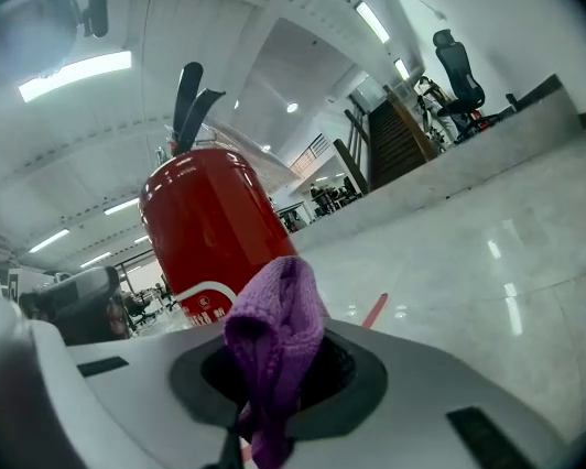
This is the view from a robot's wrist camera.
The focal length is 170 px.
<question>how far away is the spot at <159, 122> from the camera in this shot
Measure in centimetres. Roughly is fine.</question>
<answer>182 centimetres</answer>
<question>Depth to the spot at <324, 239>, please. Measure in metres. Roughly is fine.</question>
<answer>1.97 metres</answer>
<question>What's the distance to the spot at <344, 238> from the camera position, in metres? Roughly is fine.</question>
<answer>1.68 metres</answer>
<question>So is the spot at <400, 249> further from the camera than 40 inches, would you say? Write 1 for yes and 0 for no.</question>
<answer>0</answer>
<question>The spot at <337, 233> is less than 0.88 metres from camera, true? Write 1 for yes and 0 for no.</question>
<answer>0</answer>
